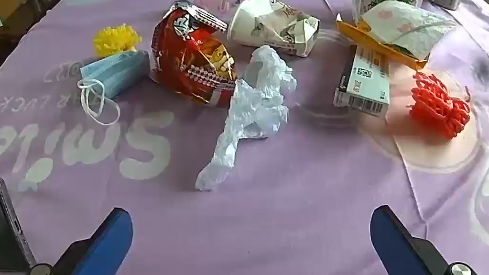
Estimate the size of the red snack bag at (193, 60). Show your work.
Actual size ≈ 8.1 cm
Edges: (180, 94), (212, 14)
Apparent size = √((212 − 180)² + (94 − 14)²) = 86 px
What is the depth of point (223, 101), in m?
0.245
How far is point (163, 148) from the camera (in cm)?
23.1
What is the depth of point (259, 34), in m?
0.291
